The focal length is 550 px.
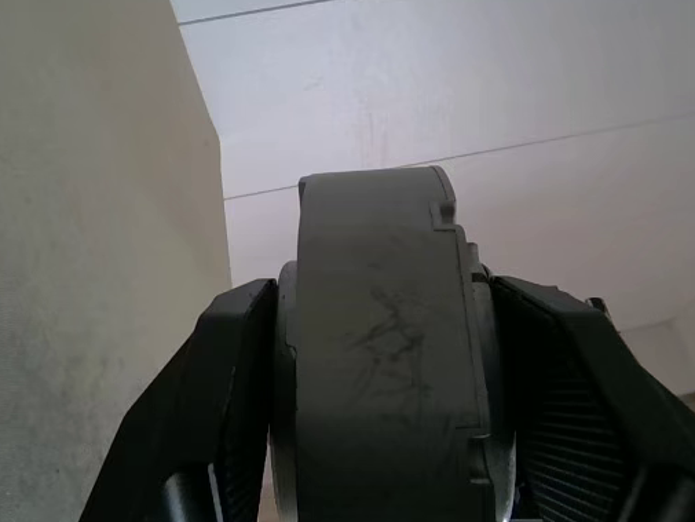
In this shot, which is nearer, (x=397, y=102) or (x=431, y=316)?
(x=431, y=316)

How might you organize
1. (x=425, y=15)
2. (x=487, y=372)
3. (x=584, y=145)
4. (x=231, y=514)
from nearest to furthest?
(x=231, y=514) < (x=487, y=372) < (x=425, y=15) < (x=584, y=145)

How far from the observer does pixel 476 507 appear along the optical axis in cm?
7.4

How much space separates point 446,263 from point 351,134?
727 mm

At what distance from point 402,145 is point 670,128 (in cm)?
44.0

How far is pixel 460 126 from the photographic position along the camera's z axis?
0.81 meters

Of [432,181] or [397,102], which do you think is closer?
[432,181]

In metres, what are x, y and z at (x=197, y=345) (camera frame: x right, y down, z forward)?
(-0.021, 0.012, 0.076)

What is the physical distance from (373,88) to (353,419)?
0.71m

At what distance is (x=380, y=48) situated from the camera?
2.276 ft

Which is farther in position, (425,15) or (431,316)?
(425,15)

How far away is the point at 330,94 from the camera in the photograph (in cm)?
73.7

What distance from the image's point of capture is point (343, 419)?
75 mm

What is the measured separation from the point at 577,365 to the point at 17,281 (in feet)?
0.71

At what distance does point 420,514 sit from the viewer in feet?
0.24

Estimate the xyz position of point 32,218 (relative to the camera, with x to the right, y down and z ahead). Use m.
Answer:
(-0.141, -0.019, 0.235)

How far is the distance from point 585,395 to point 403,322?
26 millimetres

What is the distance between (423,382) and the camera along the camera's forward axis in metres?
0.08

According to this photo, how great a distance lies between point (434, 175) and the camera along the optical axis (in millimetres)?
108

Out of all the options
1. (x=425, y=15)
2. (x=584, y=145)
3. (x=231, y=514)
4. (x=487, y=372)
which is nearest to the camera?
(x=231, y=514)

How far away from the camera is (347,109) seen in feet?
2.50

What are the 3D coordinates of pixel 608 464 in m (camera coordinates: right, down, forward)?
(0.030, 0.023, 0.064)
